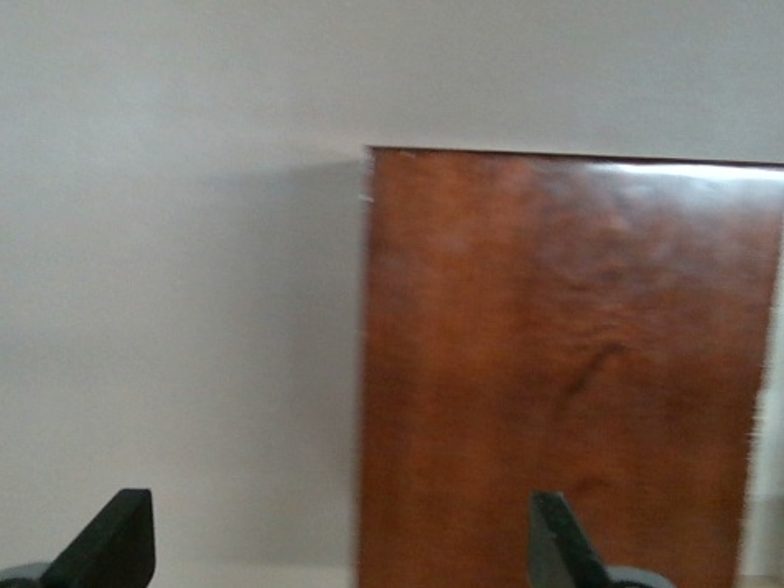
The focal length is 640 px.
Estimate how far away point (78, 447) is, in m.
0.623
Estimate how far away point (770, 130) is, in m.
0.585
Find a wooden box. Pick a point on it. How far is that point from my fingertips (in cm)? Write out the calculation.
Where the fingertips would meet: pixel (340, 525), depth ≈ 16.4 cm
Wooden box: pixel (562, 392), depth ≈ 39.9 cm
Ahead = object depth − fingertip depth = 39.9 − 16.4 = 23.5 cm
Right of the fingertips ≈ 12.4 cm
Down from the fingertips ≈ 0.6 cm
Straight-line distance = √(ahead² + right² + down²) = √(23.5² + 12.4² + 0.6²) = 26.6 cm
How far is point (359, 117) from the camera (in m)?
0.578
